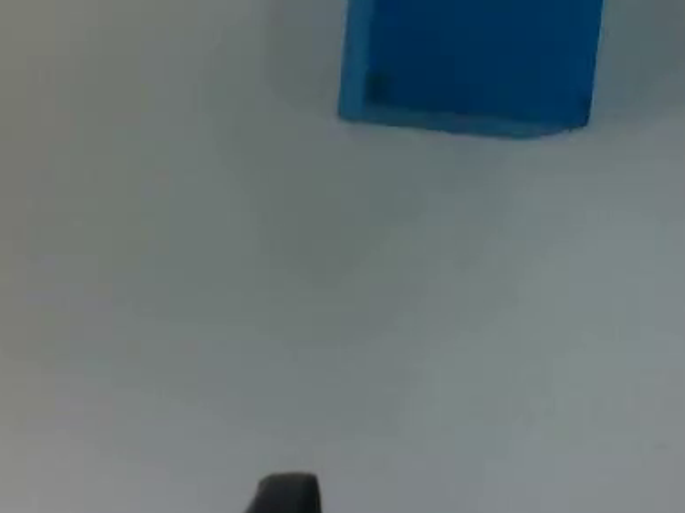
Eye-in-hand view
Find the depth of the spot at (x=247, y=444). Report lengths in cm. I'd say 27.4 cm.
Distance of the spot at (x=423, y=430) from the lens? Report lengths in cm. Maybe 27.9 cm.
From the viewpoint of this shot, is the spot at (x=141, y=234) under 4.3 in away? no
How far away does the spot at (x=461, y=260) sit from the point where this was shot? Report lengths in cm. About 27.9 cm from the camera.
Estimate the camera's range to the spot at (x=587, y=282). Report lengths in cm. Maybe 28.3 cm.
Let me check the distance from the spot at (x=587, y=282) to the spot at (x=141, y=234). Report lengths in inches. Just about 4.5 in.
